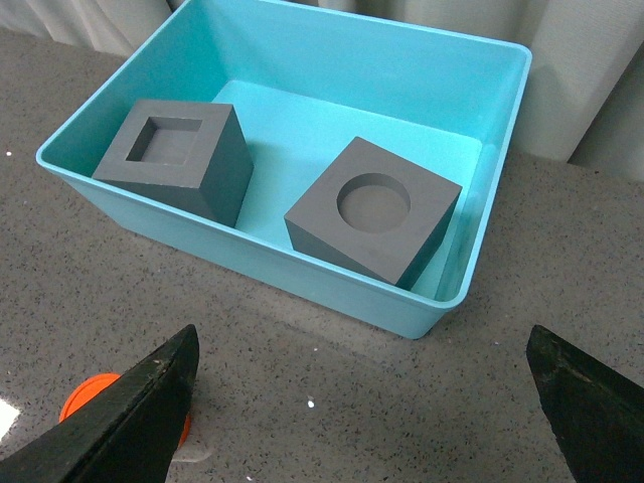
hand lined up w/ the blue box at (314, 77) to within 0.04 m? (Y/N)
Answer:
Y.
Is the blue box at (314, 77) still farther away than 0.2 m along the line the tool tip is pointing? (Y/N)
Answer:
Y.
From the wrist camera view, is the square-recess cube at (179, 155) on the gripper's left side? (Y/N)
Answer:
Y.
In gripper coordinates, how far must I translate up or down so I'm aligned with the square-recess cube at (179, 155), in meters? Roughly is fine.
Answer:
down 0.03
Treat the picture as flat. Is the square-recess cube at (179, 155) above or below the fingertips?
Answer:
Above.
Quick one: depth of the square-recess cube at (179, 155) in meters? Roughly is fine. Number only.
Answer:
0.33
